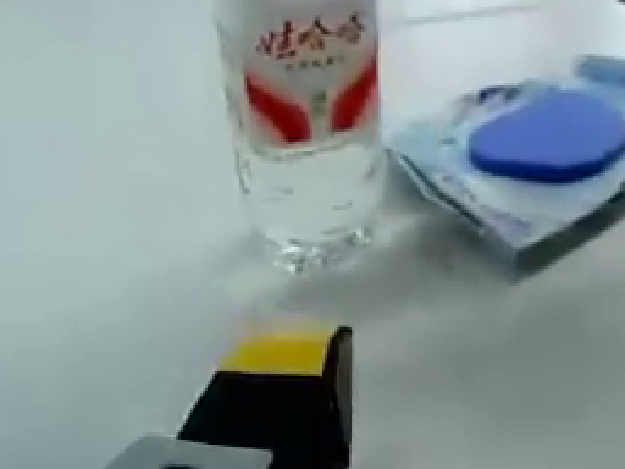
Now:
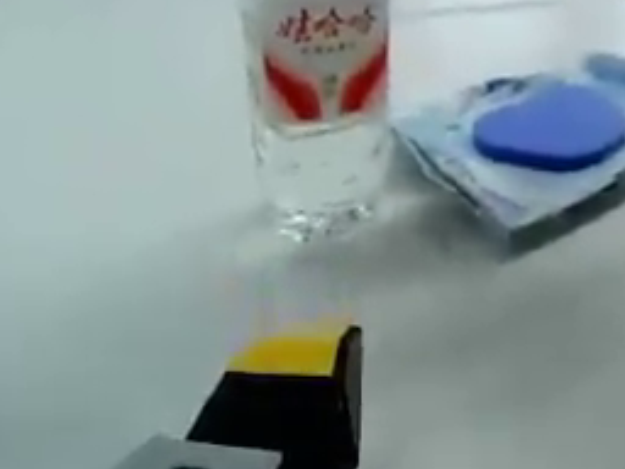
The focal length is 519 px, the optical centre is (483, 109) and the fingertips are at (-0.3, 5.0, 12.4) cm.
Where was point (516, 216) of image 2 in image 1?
[521, 234]
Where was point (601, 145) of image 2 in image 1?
[602, 153]
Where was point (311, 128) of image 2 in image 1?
[299, 150]
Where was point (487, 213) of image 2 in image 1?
[490, 233]
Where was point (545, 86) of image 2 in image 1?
[539, 93]
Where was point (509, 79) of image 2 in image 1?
[501, 87]
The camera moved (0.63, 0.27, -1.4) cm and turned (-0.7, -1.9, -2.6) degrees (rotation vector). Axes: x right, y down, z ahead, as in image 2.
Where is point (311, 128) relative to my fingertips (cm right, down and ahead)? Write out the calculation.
In image 1: (299, 150)
Lens distortion: small
Corrected for the turn = (299, 150) rotated by (0.7, 1.9, 2.6) degrees = (317, 135)
Shift in y = 135 - 128 = 7 px, too small to triangulate
Estimated depth ≈ 17.5 cm
Right of the camera ≈ -6.1 cm
Down from the camera ≈ 0.7 cm
From the fingertips = (right, down, depth) - fingertips = (-6.1, 0.7, 17.5) - (-0.3, 5.0, 12.4) = (-5.8, -4.3, 5.1) cm
Between the fingers? no
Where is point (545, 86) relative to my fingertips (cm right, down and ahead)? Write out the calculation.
In image 1: (539, 93)
Lens distortion: small
Corrected for the turn = (539, 93) rotated by (0.7, 1.9, 2.6) degrees = (557, 90)
Shift in x = 557 - 545 = 12 px
Pixels from centre = 557 - 483 = 74 px
Depth = (focal length * move right - pixels from centre * move ahead) / shift = (519 * 0.63 - 74 * (-1.4)) / 12 = (326.97 - (-103.6)) / 12 = 430.57 / 12 = 35.9 cm
Right of the camera = (x - centre x) * depth / focal length = (545 - 483) * 35.9 / 519 = 4.3 cm
Down from the camera = (y - centre y) * depth / focal length = (86 - 109) * 35.9 / 519 = -1.6 cm
From the fingertips = (right, down, depth) - fingertips = (4.3, -1.6, 35.9) - (-0.3, 5.0, 12.4) = (4.6, -6.6, 23.5) cm
Between the fingers? no
